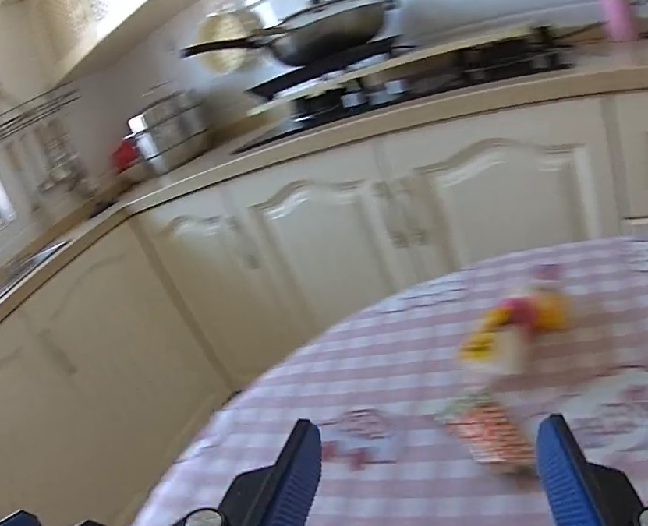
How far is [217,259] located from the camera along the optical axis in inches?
49.59

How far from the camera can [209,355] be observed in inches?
60.38

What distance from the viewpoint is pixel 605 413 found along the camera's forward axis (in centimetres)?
21.5

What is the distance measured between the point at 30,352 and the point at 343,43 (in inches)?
41.55

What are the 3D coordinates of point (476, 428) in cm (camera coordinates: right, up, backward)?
(8.1, -9.1, -24.3)

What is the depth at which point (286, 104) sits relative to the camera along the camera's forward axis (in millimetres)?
1582

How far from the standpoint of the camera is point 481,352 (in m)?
0.264

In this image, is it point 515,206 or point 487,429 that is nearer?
point 487,429

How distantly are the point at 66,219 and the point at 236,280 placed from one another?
911 mm

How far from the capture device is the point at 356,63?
41.99 inches

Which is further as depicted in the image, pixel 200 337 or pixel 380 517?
pixel 200 337

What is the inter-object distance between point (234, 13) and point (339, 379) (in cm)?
148.5

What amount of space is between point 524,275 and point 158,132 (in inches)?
57.51

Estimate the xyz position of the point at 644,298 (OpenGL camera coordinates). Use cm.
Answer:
(21.5, -2.1, -27.3)

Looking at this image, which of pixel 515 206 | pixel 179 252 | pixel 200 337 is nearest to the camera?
pixel 515 206

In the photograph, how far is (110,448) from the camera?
3.860ft

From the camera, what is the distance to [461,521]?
20.2 cm

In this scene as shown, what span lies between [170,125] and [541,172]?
123.6 centimetres

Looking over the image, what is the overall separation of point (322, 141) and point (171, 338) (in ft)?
2.695

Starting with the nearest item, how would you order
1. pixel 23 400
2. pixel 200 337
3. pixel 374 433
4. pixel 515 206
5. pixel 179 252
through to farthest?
pixel 374 433 < pixel 515 206 < pixel 23 400 < pixel 179 252 < pixel 200 337

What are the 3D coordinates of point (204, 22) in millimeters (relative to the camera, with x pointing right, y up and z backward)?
(-455, 841, -1514)

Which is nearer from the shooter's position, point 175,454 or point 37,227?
point 175,454

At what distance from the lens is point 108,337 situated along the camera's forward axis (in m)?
1.238
